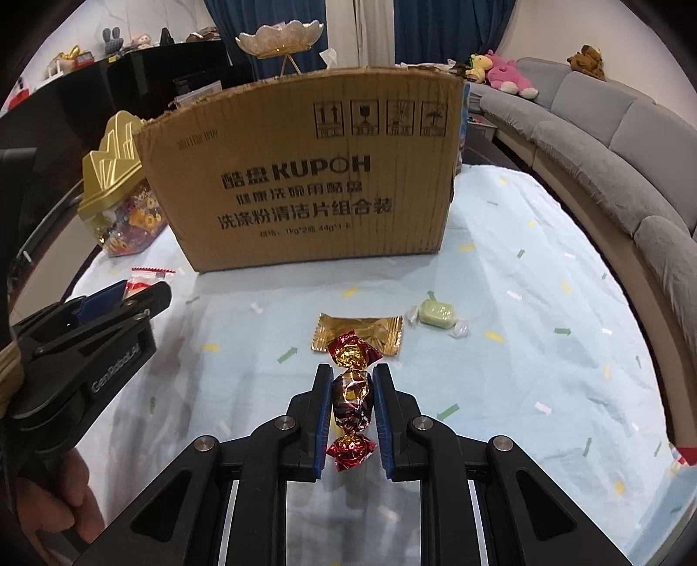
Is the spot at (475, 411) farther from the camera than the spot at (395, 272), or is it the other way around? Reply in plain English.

The spot at (395, 272) sits farther back.

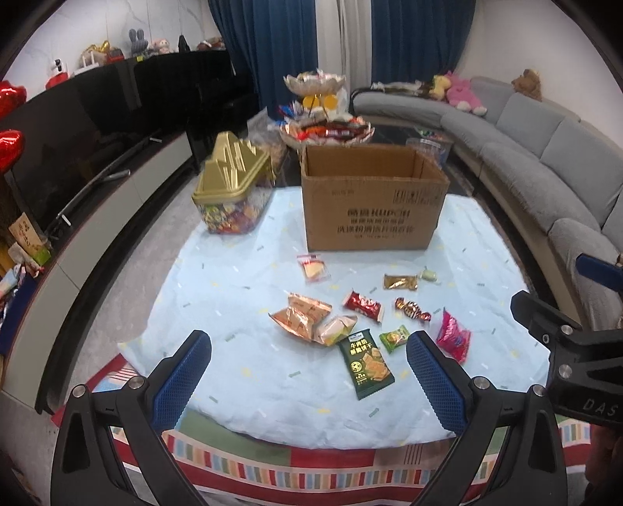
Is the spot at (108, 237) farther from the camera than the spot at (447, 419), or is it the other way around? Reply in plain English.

The spot at (108, 237) sits farther back.

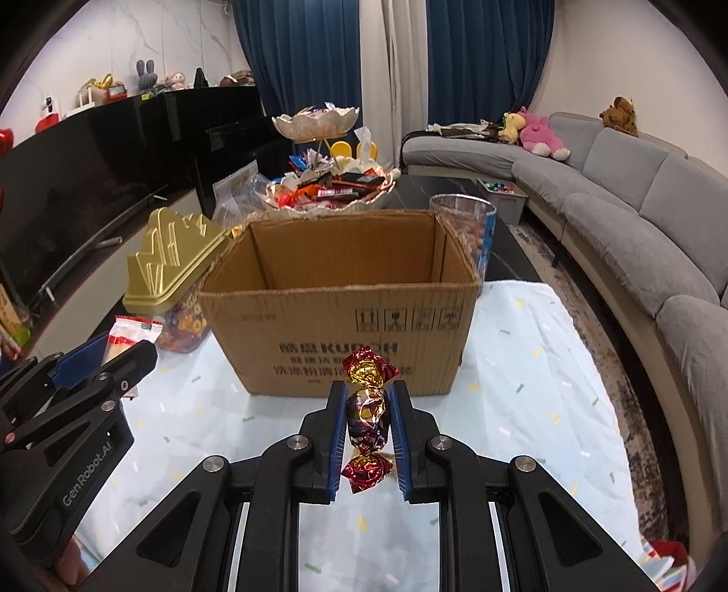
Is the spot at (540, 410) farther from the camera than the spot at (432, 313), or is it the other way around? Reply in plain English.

The spot at (540, 410) sits farther back.

